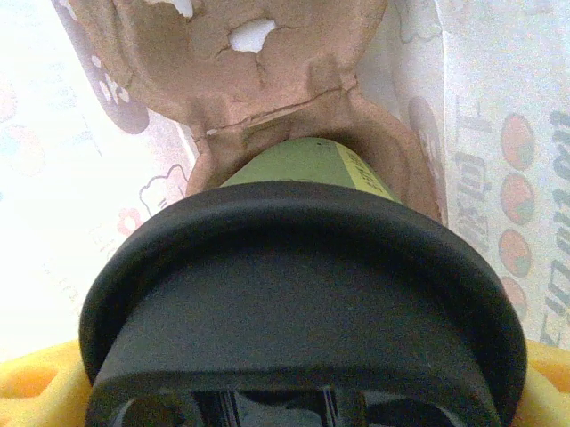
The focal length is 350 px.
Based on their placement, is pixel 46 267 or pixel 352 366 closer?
pixel 352 366

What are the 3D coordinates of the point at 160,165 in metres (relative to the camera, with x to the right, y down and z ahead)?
(-0.067, -0.028, 0.190)

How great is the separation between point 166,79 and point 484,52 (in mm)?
144

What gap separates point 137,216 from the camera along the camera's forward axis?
202 mm

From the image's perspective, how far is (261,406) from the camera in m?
0.074

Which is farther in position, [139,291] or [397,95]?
[397,95]

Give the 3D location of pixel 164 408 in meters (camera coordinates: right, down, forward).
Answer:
(-0.023, 0.037, 0.068)

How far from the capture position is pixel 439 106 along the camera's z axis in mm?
172

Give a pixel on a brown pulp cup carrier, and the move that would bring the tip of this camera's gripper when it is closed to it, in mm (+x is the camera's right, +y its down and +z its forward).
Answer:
(267, 80), offset (-10, -100, 74)

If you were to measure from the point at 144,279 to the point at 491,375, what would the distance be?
0.069 m

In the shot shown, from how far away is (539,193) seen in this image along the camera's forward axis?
186mm

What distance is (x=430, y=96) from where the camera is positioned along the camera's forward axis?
0.559ft

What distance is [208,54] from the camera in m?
0.167

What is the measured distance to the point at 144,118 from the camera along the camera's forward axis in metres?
0.181

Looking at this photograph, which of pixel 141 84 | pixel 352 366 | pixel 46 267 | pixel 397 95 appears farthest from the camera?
pixel 46 267

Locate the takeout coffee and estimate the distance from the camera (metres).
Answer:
[307,165], 0.108 metres

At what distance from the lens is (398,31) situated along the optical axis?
158 mm

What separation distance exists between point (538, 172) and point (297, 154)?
0.140 meters

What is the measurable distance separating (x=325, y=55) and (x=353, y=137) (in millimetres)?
39
